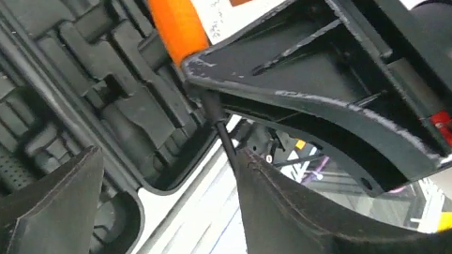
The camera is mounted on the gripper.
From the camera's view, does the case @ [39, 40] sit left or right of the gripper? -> Left.
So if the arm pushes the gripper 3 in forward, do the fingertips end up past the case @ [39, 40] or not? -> No.
